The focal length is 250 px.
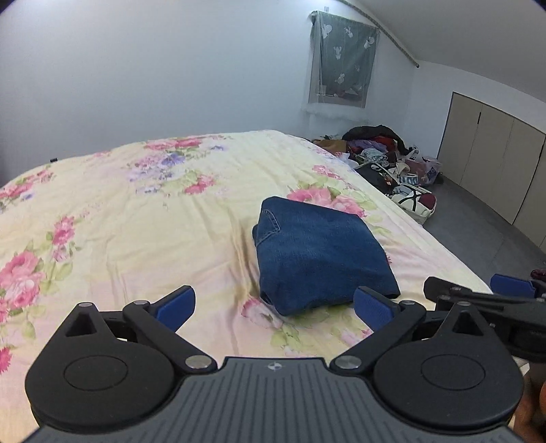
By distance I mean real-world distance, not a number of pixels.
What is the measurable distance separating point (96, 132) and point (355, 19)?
302.9 centimetres

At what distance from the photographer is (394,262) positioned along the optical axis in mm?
525

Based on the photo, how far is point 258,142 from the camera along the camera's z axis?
1129mm

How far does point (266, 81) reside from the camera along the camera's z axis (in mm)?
2234

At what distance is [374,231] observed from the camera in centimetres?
61.3

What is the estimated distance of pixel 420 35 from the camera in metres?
2.05

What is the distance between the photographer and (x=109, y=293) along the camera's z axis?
1.270 feet

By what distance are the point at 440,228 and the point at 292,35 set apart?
2.38 m

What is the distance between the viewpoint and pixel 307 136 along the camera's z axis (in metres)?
2.82

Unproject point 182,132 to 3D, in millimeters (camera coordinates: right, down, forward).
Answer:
(-857, -900, 2149)

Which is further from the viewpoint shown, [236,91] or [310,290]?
[236,91]

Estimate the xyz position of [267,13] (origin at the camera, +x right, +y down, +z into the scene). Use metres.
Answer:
(-0.067, -2.074, 1.810)

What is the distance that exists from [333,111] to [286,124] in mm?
660

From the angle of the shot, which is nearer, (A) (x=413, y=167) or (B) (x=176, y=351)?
(B) (x=176, y=351)

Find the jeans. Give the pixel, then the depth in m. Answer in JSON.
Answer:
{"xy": [317, 256], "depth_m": 0.427}

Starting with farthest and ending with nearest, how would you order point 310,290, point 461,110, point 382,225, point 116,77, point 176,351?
point 461,110, point 116,77, point 382,225, point 310,290, point 176,351

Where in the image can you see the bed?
(102, 211)

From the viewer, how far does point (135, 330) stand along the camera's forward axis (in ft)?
0.25

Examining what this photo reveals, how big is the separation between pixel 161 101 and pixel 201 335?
7.223 ft
